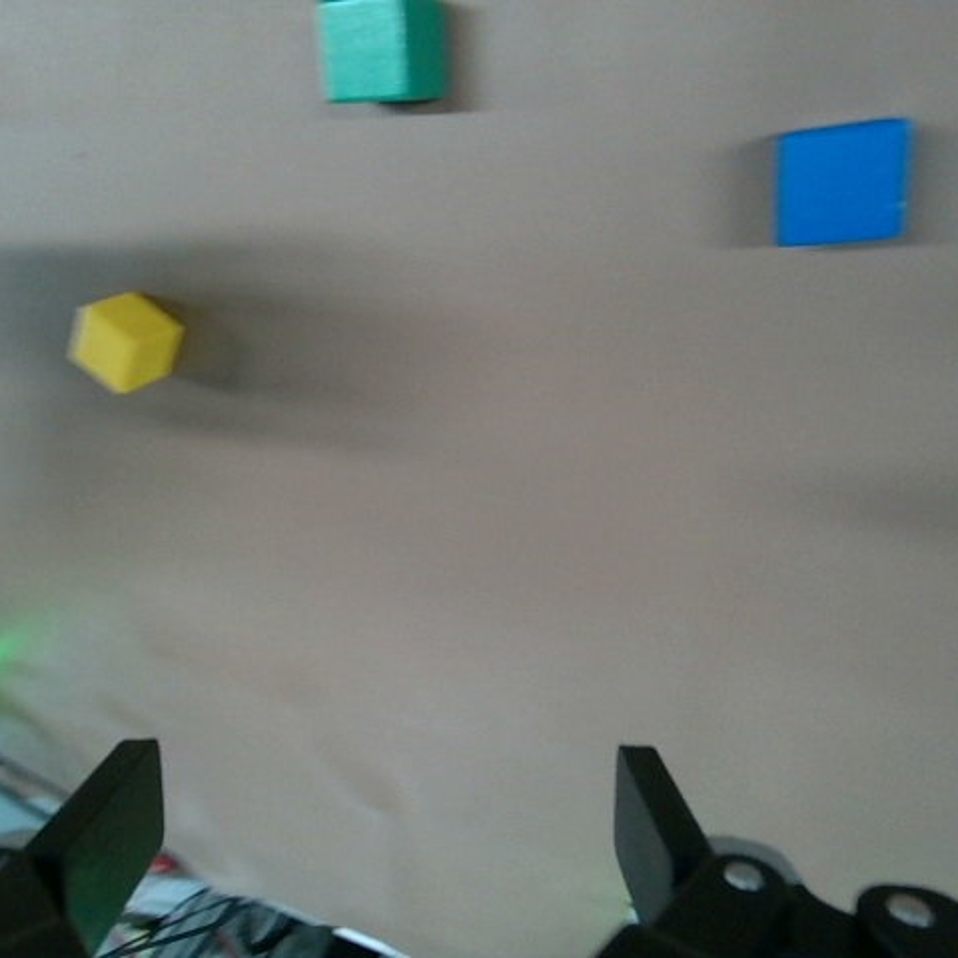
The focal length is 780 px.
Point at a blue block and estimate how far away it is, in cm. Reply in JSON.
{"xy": [839, 174], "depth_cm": 34.1}
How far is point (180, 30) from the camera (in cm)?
48.9
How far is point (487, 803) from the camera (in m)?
0.674
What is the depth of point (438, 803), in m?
0.701
